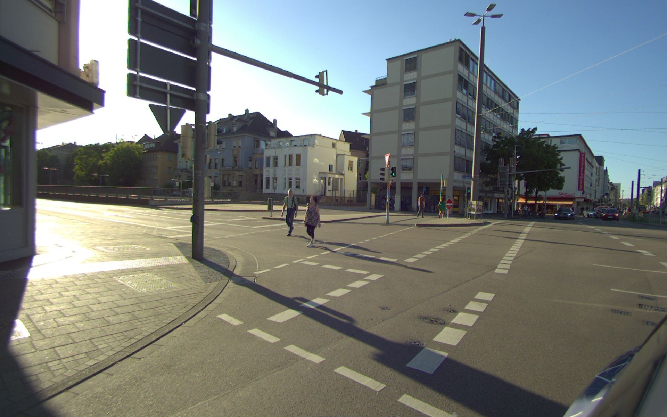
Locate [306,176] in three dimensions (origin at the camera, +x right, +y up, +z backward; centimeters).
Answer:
(-367, 446, -5620)

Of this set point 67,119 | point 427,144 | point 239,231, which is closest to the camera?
point 67,119

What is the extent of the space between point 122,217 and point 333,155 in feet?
146

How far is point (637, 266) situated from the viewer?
836 cm

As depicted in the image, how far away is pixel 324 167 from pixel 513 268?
173 feet

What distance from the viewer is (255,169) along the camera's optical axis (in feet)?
229

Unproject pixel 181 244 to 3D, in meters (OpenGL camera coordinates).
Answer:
(-4.56, -1.17, -10.67)

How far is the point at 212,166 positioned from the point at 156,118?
70.6 metres

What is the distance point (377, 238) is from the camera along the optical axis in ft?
41.9

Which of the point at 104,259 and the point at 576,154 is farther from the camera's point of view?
the point at 576,154

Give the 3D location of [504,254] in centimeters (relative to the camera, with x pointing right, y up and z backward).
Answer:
(492, -136, -969)

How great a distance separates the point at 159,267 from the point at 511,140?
47889mm

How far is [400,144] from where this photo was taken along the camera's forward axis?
44.5 meters

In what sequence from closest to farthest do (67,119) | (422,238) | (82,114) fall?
1. (82,114)
2. (67,119)
3. (422,238)

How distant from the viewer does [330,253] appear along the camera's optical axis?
9.43m

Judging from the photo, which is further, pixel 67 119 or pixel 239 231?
pixel 239 231

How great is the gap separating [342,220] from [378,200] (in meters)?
28.8

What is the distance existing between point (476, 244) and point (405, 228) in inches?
199

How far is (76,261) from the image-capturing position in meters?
7.13

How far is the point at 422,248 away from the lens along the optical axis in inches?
411

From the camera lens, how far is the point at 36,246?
7.79 metres

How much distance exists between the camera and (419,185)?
45763mm

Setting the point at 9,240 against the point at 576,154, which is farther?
the point at 576,154
